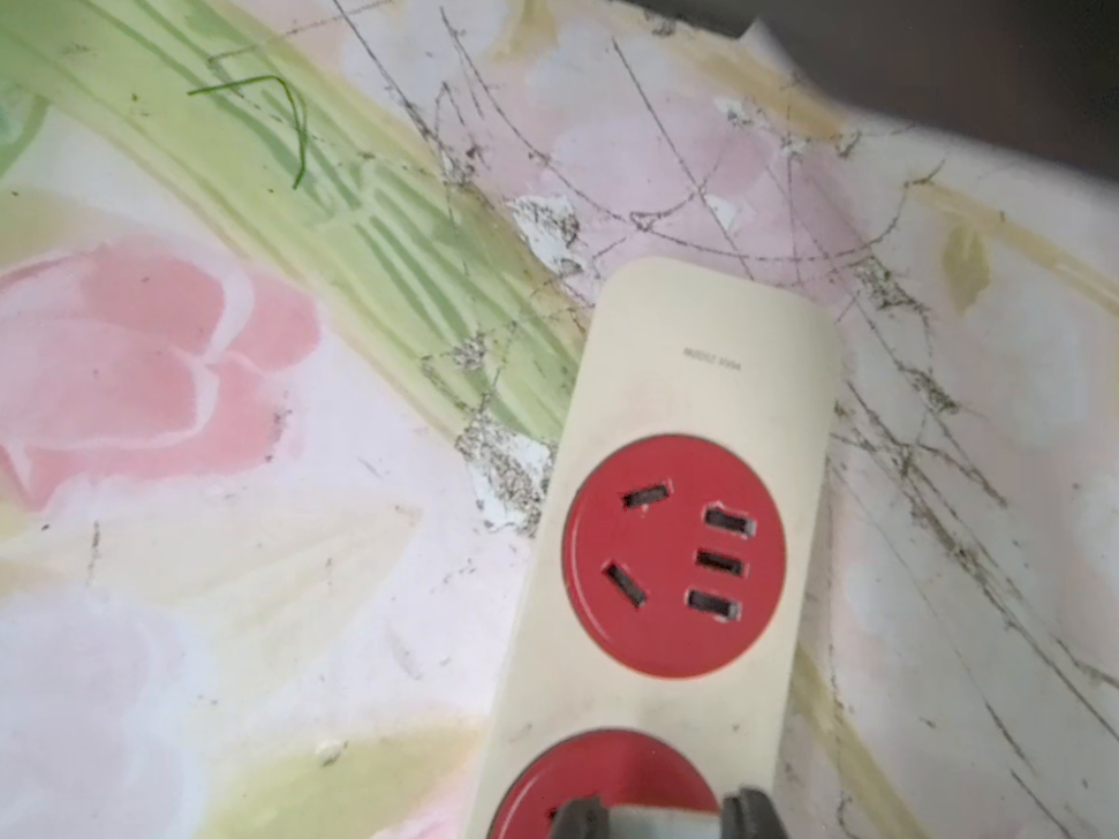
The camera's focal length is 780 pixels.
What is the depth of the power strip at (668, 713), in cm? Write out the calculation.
Physical size ≈ 4.4 cm
Edge pixels: (506, 672), (779, 741)
Size in the image = sqrt((779 - 506)^2 + (741 - 672)^2) = 282 px
Depth = focal length * physical size / size in the image = 780 * 4.4 / 282 = 12.2 cm
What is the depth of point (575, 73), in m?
0.182
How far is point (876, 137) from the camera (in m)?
0.187
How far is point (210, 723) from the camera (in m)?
0.140
